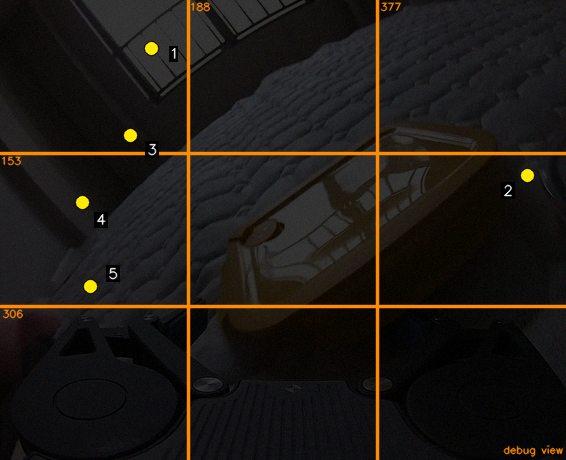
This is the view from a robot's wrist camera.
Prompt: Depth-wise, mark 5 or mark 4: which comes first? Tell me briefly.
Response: Looks like mark 5.

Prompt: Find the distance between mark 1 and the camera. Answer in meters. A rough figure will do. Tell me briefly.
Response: Its depth is about 1.5 meters.

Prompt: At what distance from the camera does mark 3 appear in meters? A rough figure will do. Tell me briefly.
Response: It's about 1.6 meters away.

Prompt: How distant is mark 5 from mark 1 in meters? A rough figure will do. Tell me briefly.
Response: That's roughly 1.8 meters.

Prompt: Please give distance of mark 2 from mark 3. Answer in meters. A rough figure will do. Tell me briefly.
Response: Close to 2.0 meters.

